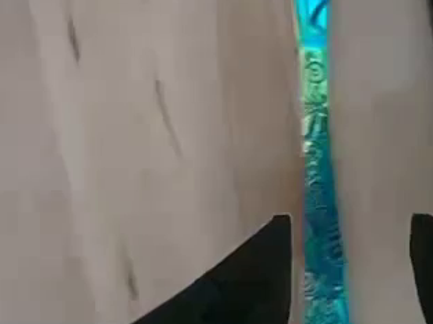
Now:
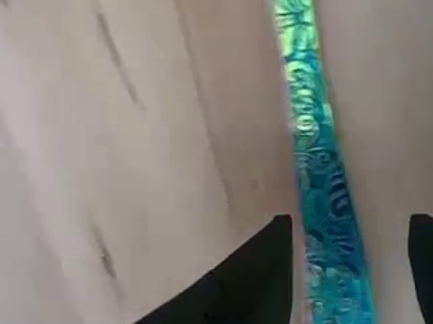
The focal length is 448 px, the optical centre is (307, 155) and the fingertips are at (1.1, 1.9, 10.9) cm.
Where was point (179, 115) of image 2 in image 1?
[210, 161]
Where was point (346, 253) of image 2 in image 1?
[336, 289]
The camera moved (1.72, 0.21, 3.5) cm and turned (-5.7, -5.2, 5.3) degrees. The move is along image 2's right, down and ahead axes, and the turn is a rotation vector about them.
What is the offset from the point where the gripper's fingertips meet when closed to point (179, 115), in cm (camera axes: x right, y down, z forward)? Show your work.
Match in image 1: (210, 161)
Lens distortion: small
Corrected for the turn = (210, 161) rotated by (5.7, 5.2, -5.3) degrees = (251, 124)
Disparity in x = 251 - 179 = 72 px
Pixels from centre = 251 - 307 = -56 px
Depth = (focal length × move right - pixels from centre × move ahead) / disparity = (448 × 1.72 - (-56) × 3.5) / 72 = (770.56 - (-196)) / 72 = 966.56 / 72 = 13.4 cm
Right of the camera = (x - centre x) × depth / focal length = (179 - 307) × 13.4 / 448 = -3.8 cm
Down from the camera = (y - centre y) × depth / focal length = (115 - 155) × 13.4 / 448 = -1.2 cm
Offset = (right, down, depth) - fingertips = (-3.8, -1.2, 13.4) - (1.1, 1.9, 10.9) = (-4.9, -3.1, 2.5) cm
Between the fingers? no
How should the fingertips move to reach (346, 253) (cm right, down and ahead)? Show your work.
Match in image 1: (336, 289)
Lens distortion: small
Corrected for the turn = (336, 289) rotated by (5.7, 5.2, -5.3) degrees = (386, 238)
Disparity in x = 386 - 346 = 40 px
Pixels from centre = 386 - 307 = 79 px
Depth = (focal length × move right - pixels from centre × move ahead) / disparity = (448 × 1.72 - 79 × 3.5) / 40 = (770.56 - 276.5) / 40 = 494.06 / 40 = 12.4 cm
Right of the camera = (x - centre x) × depth / focal length = (346 - 307) × 12.4 / 448 = 1.1 cm
Down from the camera = (y - centre y) × depth / focal length = (253 - 155) × 12.4 / 448 = 2.7 cm
Offset = (right, down, depth) - fingertips = (1.1, 2.7, 12.4) - (1.1, 1.9, 10.9) = (0.0, 0.8, 1.5) cm
Between the fingers? maybe
